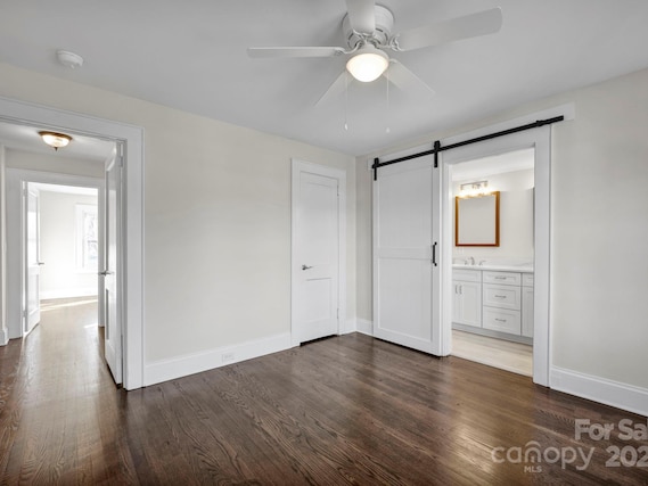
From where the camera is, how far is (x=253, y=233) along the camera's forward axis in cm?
353

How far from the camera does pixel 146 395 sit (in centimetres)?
263

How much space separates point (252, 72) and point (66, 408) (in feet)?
9.55

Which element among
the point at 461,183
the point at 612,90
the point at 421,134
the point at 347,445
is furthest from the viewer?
the point at 461,183

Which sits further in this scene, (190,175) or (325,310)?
(325,310)

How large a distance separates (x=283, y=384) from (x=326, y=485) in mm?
1263

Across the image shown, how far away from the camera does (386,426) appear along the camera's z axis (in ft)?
7.11

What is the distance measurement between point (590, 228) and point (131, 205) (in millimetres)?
3838

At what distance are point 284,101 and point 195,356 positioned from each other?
2549 millimetres

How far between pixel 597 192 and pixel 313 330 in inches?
127

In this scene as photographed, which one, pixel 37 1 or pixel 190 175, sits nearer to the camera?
pixel 37 1

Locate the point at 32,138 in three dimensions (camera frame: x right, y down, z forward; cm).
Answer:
(-340, -122, 371)

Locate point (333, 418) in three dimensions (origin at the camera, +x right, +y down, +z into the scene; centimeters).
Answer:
(7, 127, 228)

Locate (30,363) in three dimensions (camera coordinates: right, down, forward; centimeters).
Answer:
(-309, 127, 335)

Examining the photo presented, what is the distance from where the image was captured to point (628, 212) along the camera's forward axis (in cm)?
235

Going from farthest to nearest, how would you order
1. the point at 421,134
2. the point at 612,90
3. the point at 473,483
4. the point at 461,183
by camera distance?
the point at 461,183, the point at 421,134, the point at 612,90, the point at 473,483

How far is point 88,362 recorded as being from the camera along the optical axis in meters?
3.39

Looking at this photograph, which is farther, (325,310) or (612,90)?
(325,310)

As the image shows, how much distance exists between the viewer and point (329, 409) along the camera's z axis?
7.89ft

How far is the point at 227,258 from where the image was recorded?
10.9 ft

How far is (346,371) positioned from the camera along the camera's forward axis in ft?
10.3

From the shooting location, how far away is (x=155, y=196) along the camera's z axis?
288 centimetres

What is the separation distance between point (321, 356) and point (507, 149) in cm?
286
